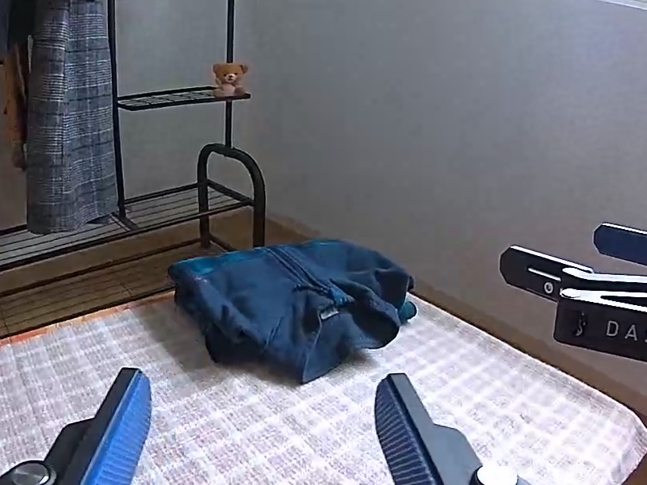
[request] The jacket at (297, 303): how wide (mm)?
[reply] Somewhere near 281 millimeters.
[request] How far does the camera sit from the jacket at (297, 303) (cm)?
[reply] 60.6 centimeters or so.
